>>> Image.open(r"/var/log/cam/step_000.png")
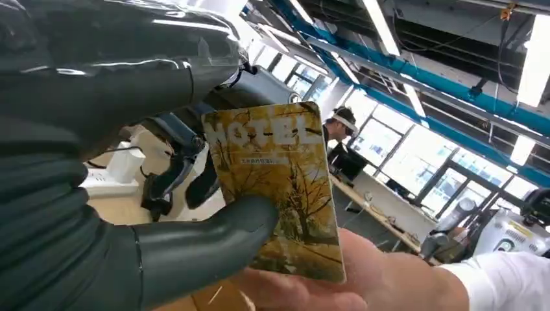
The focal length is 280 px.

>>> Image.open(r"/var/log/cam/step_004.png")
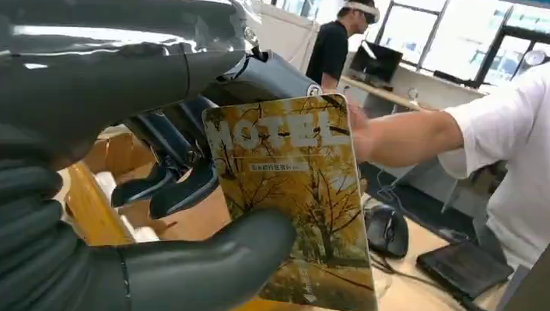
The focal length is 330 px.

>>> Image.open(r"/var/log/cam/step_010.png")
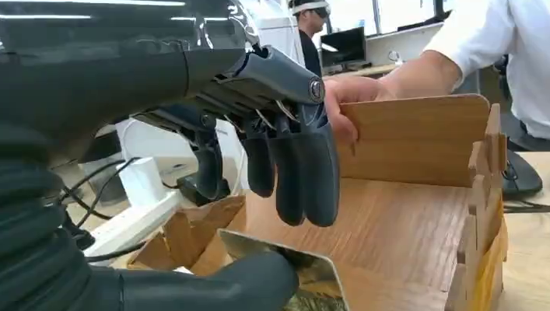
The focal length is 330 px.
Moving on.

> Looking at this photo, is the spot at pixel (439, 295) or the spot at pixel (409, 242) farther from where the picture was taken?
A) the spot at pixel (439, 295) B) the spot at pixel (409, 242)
B
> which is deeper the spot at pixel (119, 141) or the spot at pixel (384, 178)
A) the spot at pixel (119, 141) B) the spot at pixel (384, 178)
A
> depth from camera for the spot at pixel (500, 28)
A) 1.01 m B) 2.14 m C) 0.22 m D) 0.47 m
D
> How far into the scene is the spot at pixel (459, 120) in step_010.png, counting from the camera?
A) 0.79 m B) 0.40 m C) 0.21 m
C
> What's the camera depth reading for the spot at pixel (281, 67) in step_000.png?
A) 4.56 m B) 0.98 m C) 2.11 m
A
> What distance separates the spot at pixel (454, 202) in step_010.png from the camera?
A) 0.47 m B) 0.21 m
B
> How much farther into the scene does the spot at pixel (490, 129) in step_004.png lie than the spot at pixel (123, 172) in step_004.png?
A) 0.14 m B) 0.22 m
A
